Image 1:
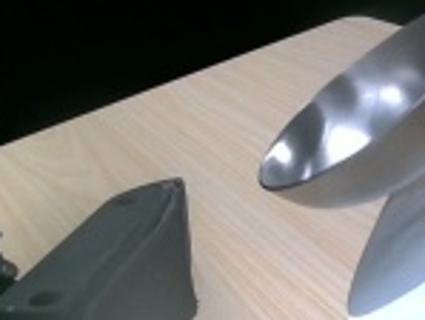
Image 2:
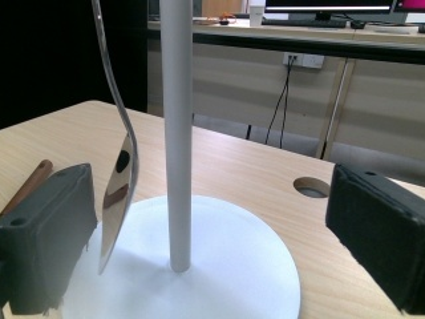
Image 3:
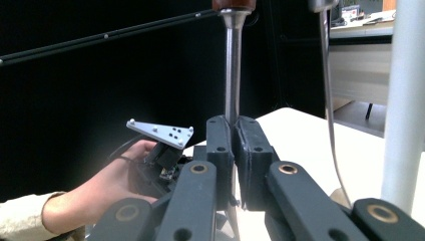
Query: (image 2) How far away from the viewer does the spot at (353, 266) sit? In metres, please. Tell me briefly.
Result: 0.28 m.
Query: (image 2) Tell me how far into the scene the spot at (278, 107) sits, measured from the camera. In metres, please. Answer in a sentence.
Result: The spot at (278, 107) sits about 1.50 m away.
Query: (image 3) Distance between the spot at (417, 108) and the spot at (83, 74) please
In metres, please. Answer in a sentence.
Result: My estimate is 1.27 m.
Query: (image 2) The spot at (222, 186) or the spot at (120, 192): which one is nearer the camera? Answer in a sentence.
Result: The spot at (120, 192) sits closer.
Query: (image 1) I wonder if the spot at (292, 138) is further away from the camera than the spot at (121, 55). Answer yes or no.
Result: No
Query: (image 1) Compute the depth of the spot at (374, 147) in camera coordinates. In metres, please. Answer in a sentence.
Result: That's 0.12 m.
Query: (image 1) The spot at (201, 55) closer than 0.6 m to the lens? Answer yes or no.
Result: No
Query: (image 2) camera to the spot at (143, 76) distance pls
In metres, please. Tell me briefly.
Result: 1.39 m.
